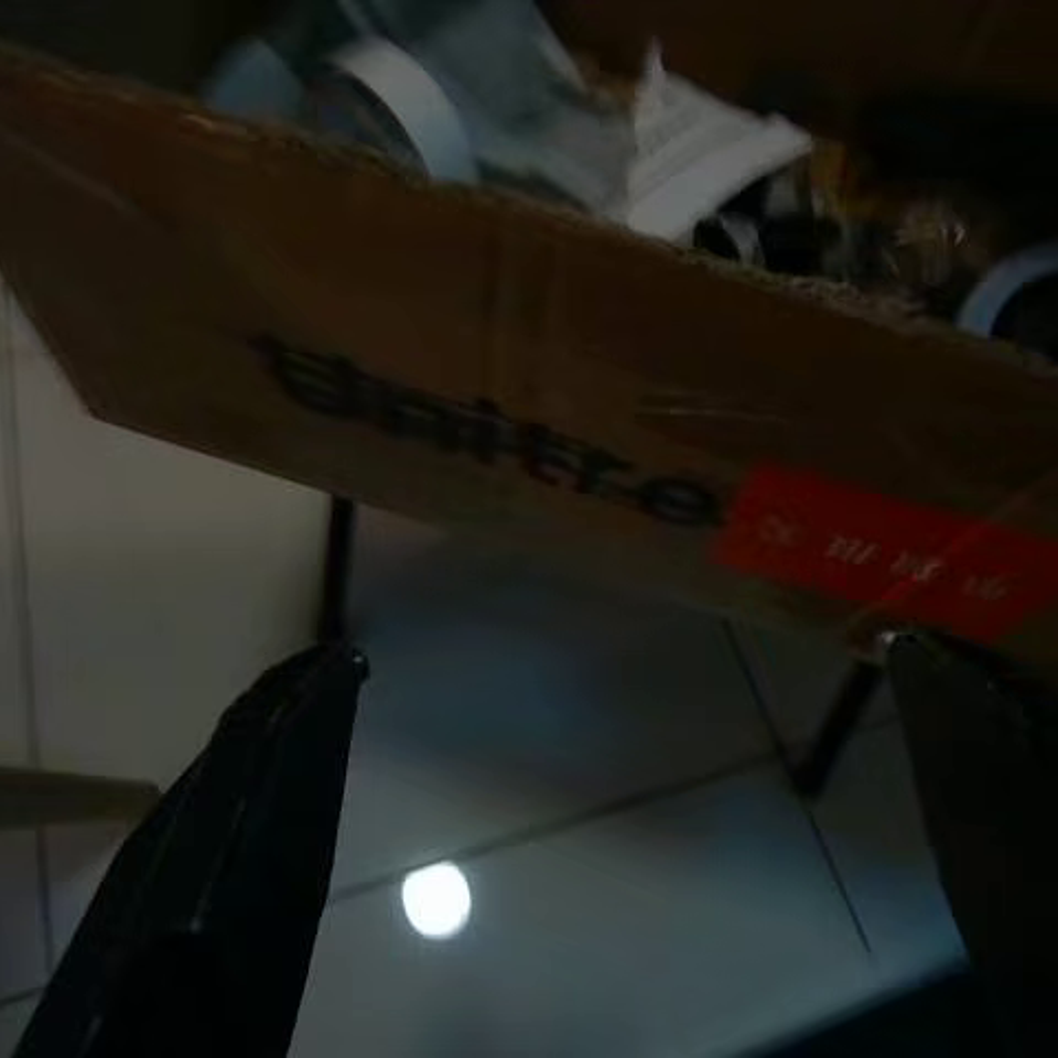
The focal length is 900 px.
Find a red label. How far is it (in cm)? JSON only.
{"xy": [918, 563], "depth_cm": 28.1}
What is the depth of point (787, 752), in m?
0.776
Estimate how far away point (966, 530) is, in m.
0.257
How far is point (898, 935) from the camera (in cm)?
70.9
